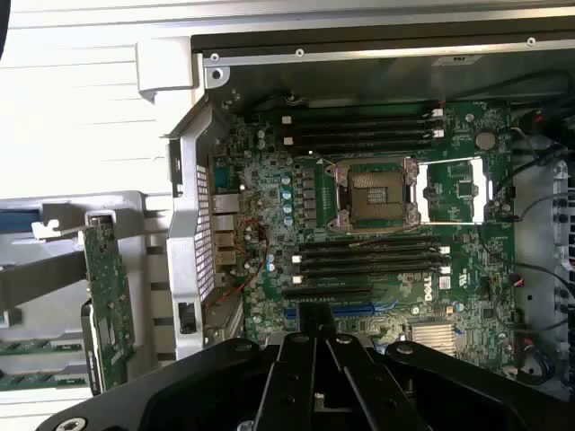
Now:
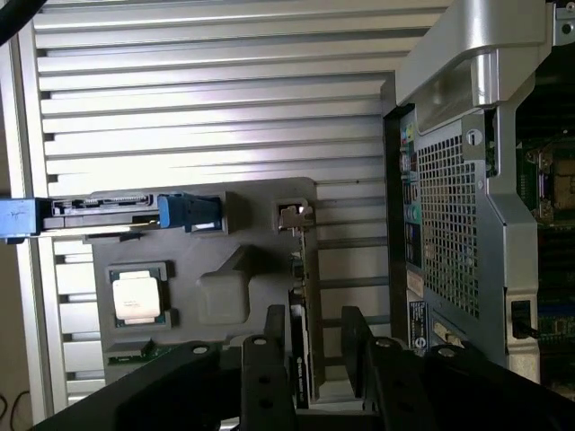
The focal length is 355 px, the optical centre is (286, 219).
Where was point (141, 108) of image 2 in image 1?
out of view
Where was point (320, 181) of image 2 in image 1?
[149, 194]
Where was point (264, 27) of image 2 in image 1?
[96, 54]
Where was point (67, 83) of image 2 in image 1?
out of view
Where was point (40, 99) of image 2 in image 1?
out of view
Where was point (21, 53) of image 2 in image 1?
out of view
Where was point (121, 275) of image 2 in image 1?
out of view
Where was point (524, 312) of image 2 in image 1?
[191, 312]
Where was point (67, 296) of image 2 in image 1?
out of view
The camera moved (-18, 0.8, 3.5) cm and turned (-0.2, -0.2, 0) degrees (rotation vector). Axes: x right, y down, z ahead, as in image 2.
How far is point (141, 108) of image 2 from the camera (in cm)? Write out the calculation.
In image 1: out of view, so can't triangulate
Depth by eye: about 34.4 cm
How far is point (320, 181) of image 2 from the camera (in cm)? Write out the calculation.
In image 1: (149, 194)
Lens distortion: small
Without the rotation = (149, 194) rotated by (0.2, 0.2, 0) degrees = (150, 193)
Disparity in x = 150 - 320 = -170 px
Pixels from centre = 150 - 286 = -136 px
Depth = (focal length * move right - pixels from centre * move ahead) / disparity = (355 * (-18) - (-136) * 3.5) / (-170) = (-6390 - (-476)) / (-170) = -5914 / (-170) = 34.8 cm
